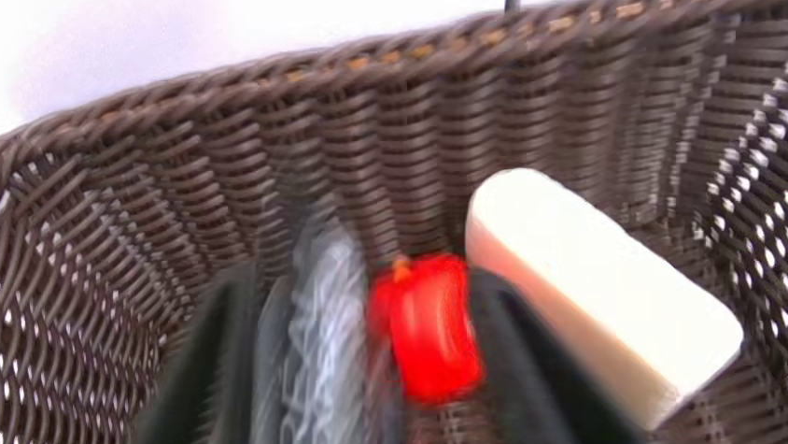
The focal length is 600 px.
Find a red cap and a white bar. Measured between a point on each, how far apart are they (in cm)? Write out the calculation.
Red cap: pixel (427, 329), depth ≈ 20.2 cm
White bar: pixel (598, 290), depth ≈ 17.5 cm
Difference across the image ≈ 4.7 cm
Depth difference = 20.2 - 17.5 = 2.7 cm
Straight-line distance = √(difference across the image² + depth difference²) = √(4.7² + 2.7²) = 5.4 cm
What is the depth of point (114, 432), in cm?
21.2
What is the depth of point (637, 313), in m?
0.169
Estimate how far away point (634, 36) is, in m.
0.181
